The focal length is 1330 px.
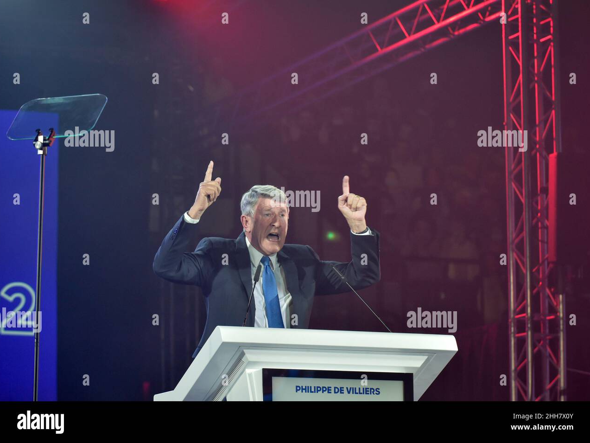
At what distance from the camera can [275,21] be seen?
8359mm

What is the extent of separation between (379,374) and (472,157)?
5.32 m

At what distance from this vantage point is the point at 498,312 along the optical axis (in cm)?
836

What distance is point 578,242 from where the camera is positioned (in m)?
8.36

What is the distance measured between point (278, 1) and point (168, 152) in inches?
48.6

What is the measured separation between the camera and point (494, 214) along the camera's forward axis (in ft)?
27.6

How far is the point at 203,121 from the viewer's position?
8125 mm

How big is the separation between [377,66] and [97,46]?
177 cm

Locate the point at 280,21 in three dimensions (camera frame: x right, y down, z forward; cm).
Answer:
(-9, -126, 837)

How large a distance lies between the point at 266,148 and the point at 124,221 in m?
0.97

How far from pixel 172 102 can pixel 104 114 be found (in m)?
0.44

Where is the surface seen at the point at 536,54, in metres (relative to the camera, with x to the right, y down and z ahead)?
(1.53, -1.05, 8.39)

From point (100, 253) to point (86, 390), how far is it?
0.82m

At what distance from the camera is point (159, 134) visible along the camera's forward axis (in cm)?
808

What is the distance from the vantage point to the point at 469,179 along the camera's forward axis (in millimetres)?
8375

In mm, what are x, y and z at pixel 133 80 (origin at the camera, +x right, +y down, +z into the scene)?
(-990, -865, 8110)

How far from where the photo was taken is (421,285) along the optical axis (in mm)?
8312

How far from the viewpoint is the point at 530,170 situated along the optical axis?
8.37 meters
